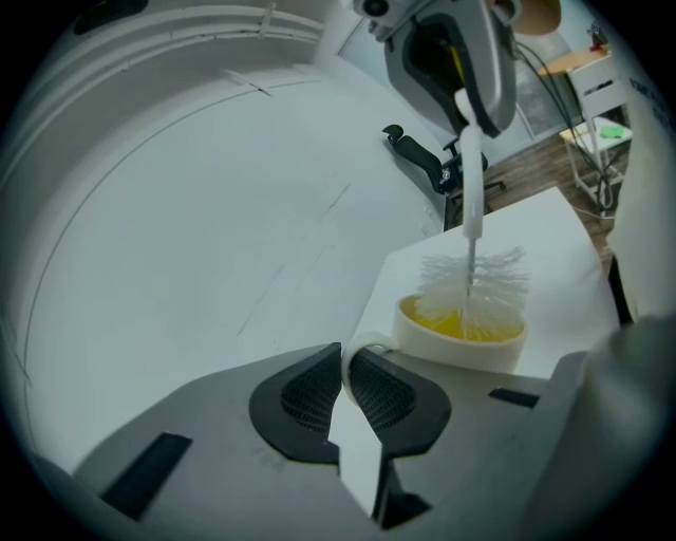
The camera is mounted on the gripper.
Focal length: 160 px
Does the spot at pixel 299,129 appear closer to the camera than the spot at pixel 230,268 in this picture?
Nope.
what is distance of the spot at pixel 229,150 to the camera
In cm, please. Tell me briefly.
Looking through the camera, the spot at pixel 229,150 is about 60.5 centimetres away.
Quick one: depth of the spot at pixel 326,357? In cm, please. Tell me briefly.
The estimated depth of the spot at pixel 326,357 from the camera is 8.7 centimetres.
I'd like the distance from the camera to the spot at pixel 359,202. In cm, please. Tell me briefly.
The camera sees the spot at pixel 359,202 at a depth of 95.5 centimetres.
